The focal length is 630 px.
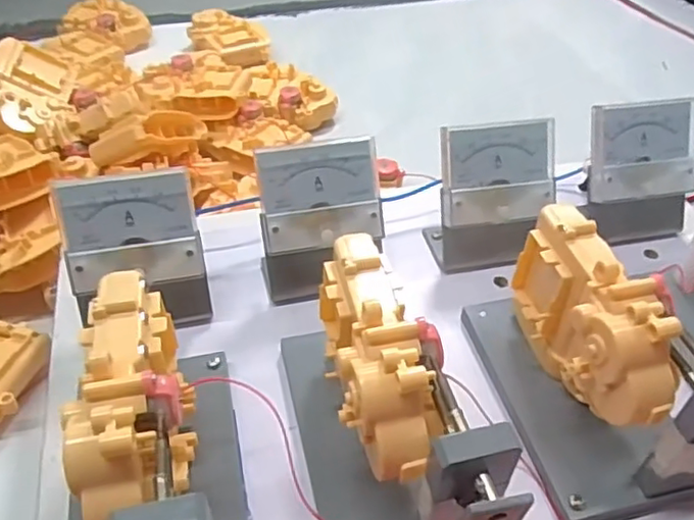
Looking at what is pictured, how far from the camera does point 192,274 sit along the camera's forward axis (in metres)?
0.32

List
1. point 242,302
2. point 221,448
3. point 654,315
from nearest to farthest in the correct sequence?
point 654,315 < point 221,448 < point 242,302

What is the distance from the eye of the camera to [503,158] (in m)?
0.35

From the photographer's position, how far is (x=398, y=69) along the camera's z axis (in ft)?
2.24

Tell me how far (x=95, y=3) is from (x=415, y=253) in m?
0.54

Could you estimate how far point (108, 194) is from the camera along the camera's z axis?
0.30m

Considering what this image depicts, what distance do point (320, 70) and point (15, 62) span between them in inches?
11.69

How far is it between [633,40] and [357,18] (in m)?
0.33

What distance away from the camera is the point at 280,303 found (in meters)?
0.35

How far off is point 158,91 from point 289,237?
27.1 cm

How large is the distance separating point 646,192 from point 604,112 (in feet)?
0.18

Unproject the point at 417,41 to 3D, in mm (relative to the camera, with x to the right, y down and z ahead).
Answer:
(82, -253, 724)

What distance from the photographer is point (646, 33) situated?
74.9cm

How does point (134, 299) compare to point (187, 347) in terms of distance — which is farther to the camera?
point (187, 347)

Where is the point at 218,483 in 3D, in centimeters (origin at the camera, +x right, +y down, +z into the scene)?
(-5.5, 9.6, 26.7)

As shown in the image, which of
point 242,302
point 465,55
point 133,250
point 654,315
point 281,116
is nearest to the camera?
point 654,315

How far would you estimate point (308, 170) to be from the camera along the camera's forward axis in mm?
328

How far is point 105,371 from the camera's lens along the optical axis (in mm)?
216

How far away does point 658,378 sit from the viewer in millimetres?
240

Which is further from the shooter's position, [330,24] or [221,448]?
[330,24]

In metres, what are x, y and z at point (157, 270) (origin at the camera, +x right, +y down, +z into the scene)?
(-0.095, 0.005, 0.314)

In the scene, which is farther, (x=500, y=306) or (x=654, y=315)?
(x=500, y=306)

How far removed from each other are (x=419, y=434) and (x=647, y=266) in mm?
228
